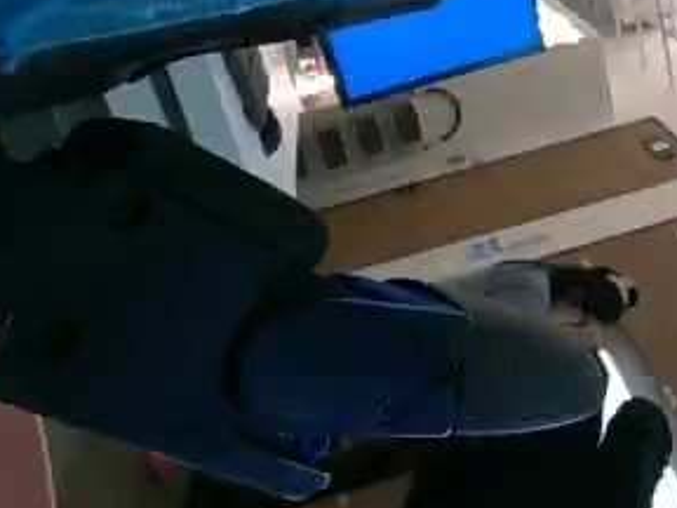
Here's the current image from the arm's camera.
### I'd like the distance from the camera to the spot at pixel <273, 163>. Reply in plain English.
1.42 metres from the camera.

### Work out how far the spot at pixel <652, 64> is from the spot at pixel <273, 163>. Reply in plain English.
~3.74 metres

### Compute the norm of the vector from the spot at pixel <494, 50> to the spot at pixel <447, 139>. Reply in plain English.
Around 3.25 metres.

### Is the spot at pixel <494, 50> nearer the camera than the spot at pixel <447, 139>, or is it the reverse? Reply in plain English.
That's the spot at pixel <494, 50>.

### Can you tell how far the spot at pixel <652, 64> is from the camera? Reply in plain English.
Estimated at 4.62 metres.

